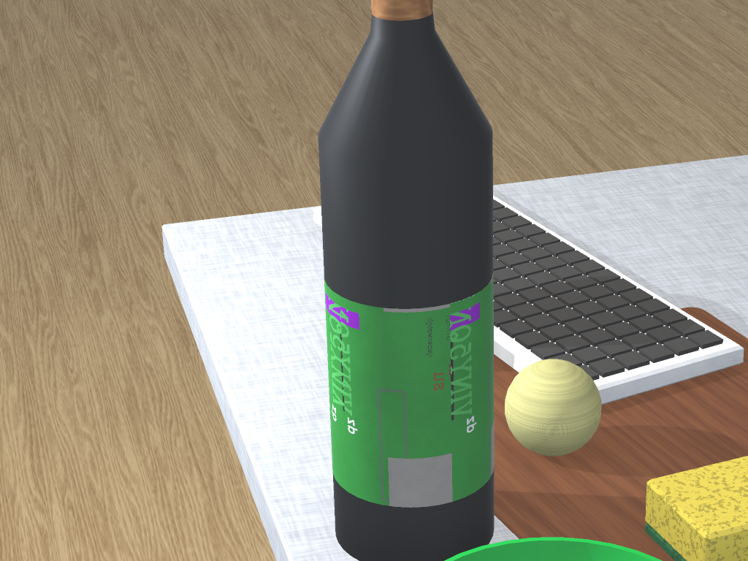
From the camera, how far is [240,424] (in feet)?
3.831

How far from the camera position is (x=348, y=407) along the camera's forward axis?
988 millimetres

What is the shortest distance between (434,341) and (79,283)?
96.06 inches

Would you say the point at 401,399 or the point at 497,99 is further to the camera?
the point at 497,99

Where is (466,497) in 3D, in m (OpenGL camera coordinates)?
(0.049, -0.114, -1.005)

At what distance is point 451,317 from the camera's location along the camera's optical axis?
95.6 centimetres

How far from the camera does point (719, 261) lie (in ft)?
4.494

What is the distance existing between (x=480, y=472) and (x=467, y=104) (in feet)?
0.664

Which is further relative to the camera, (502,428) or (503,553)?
(502,428)

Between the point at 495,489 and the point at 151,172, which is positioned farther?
the point at 151,172

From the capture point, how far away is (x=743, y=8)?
15.551 feet

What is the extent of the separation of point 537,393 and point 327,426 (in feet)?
0.471

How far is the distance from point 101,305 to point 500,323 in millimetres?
2072

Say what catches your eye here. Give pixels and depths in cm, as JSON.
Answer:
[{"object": "ball", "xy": [553, 407], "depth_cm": 108.7}]

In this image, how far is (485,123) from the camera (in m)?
0.947

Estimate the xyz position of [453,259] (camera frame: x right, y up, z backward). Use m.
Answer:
(0.039, 0.010, -0.944)

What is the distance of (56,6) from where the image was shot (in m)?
4.932

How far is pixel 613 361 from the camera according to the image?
119.2 centimetres
